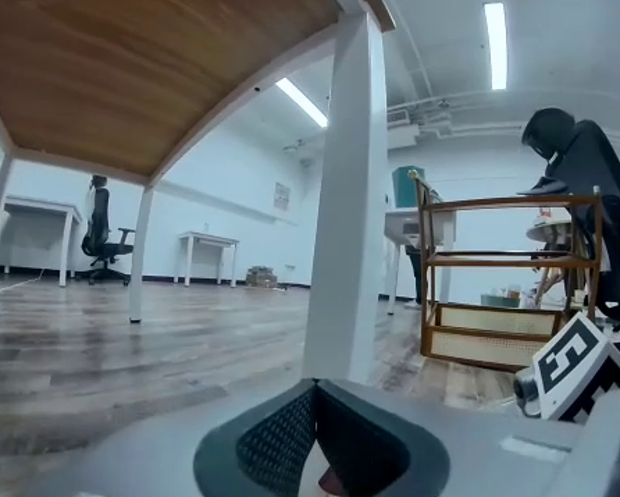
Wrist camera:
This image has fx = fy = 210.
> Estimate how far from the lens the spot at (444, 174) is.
Close to 318.6 cm.
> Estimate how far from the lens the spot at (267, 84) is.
Close to 37.4 cm.
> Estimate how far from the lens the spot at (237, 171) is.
Close to 362.5 cm.
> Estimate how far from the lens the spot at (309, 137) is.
Close to 401.1 cm.
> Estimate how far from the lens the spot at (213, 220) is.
Close to 335.4 cm.
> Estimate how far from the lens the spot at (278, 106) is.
Close to 349.4 cm.
